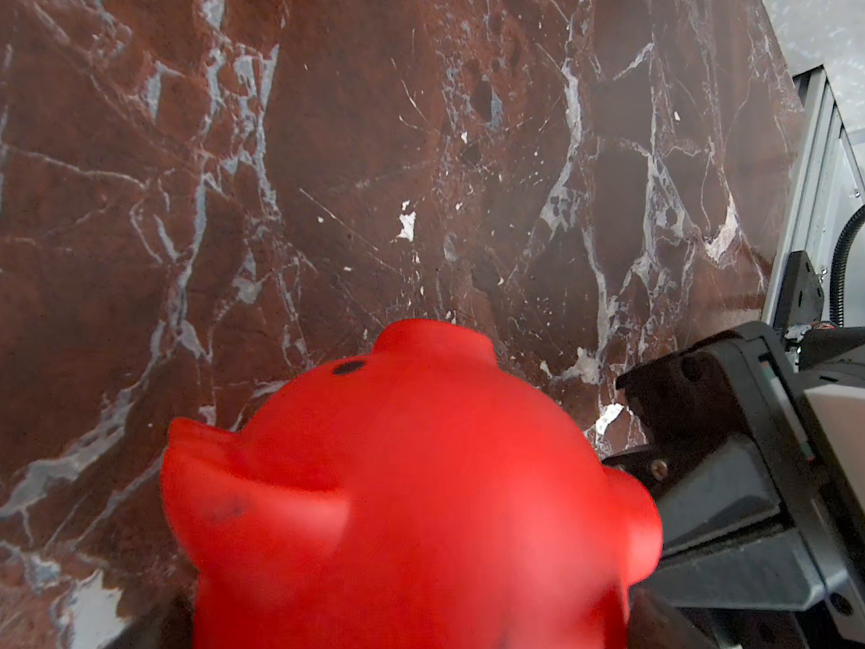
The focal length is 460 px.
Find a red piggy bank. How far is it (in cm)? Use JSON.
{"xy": [417, 541], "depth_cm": 7.4}
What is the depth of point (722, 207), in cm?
34.8
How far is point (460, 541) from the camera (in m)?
0.074
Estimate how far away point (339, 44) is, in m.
0.171
